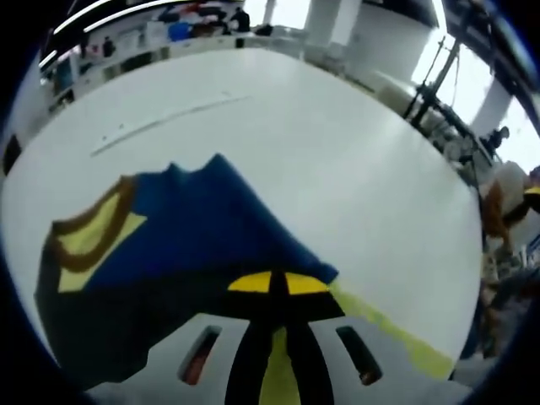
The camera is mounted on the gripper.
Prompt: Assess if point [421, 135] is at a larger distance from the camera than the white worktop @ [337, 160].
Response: yes

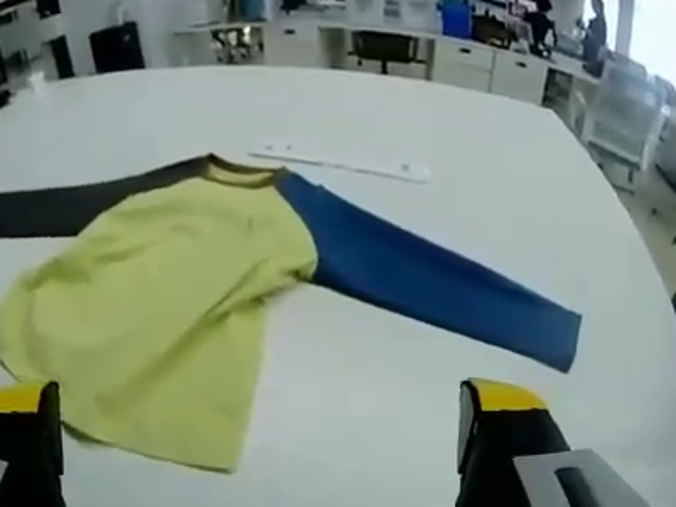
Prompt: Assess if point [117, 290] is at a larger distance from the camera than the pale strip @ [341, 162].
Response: no

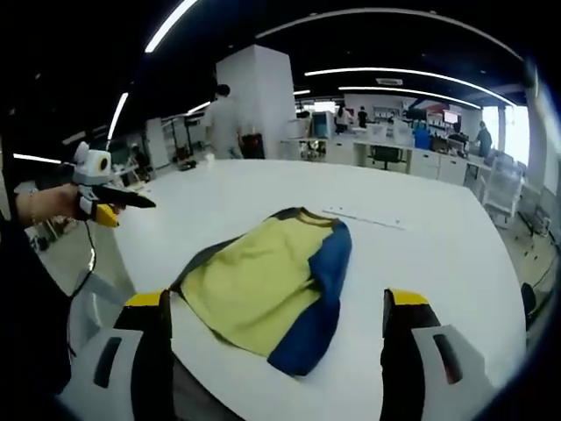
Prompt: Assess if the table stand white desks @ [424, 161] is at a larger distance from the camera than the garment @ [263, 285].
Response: yes

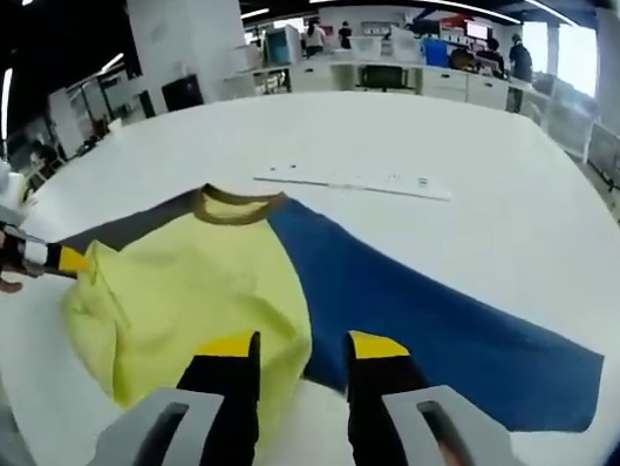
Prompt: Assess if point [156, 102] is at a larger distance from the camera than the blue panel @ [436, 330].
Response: yes

